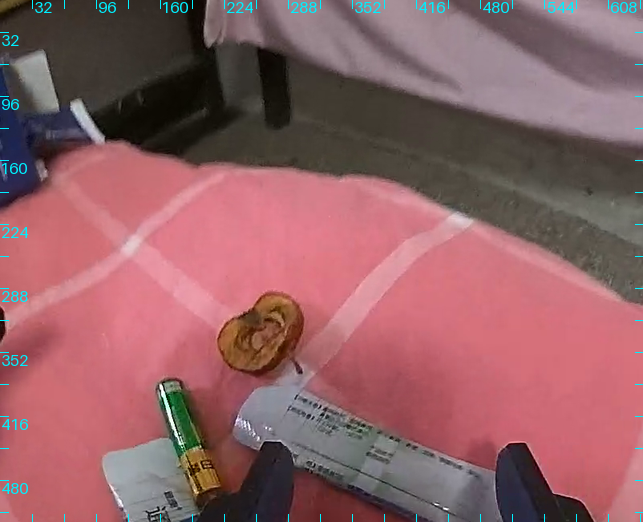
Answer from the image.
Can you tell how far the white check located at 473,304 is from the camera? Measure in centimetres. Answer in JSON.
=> {"result_cm": 16.1}
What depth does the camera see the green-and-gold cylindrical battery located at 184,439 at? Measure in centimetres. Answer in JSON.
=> {"result_cm": 13.4}
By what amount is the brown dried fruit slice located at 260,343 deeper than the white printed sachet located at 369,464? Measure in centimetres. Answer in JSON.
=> {"result_cm": 3.2}
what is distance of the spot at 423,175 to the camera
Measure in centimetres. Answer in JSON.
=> {"result_cm": 110.4}
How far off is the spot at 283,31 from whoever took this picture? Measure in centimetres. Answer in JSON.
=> {"result_cm": 98.4}
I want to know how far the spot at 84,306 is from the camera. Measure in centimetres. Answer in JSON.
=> {"result_cm": 17.7}
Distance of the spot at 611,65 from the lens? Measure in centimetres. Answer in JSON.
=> {"result_cm": 64.3}
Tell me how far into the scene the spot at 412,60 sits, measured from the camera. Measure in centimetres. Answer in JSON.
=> {"result_cm": 86.7}
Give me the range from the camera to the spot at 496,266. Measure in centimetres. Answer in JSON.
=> {"result_cm": 17.5}
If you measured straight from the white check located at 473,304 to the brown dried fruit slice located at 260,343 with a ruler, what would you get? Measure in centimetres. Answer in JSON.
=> {"result_cm": 7.2}
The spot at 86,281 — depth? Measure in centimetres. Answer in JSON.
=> {"result_cm": 18.9}
